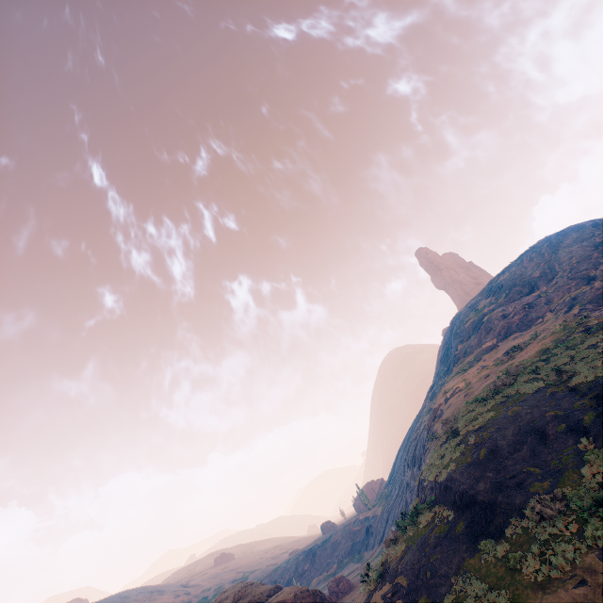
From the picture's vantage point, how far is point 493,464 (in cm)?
1322

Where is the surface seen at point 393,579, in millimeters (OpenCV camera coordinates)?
(3747, 11355, 12297)

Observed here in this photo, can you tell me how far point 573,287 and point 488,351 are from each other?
11.3 m

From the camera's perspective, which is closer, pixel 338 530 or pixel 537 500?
pixel 537 500

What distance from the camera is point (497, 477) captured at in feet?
41.2

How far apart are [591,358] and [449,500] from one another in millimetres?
10574

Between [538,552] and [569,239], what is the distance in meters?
49.7

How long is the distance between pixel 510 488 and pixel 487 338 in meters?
30.6

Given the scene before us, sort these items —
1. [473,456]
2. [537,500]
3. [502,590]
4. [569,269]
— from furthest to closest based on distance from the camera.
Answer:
[569,269], [473,456], [537,500], [502,590]

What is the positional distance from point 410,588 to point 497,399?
10728 millimetres

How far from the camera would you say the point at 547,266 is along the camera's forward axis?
138ft

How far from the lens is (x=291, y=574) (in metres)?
50.7

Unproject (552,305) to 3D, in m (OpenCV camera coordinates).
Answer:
(27.53, 0.46, 33.06)

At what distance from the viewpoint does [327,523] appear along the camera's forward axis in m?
65.1

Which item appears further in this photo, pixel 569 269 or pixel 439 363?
pixel 439 363

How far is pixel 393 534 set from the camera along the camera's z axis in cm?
1502

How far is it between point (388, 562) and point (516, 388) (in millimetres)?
11572

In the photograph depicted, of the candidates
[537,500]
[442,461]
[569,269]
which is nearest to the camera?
[537,500]

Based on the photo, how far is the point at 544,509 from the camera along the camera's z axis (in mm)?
9945

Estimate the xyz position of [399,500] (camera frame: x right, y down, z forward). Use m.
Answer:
(12.19, 24.91, 37.69)

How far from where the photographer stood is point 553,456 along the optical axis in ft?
39.0

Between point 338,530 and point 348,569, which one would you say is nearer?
point 348,569

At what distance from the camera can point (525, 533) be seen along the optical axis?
10.1 metres
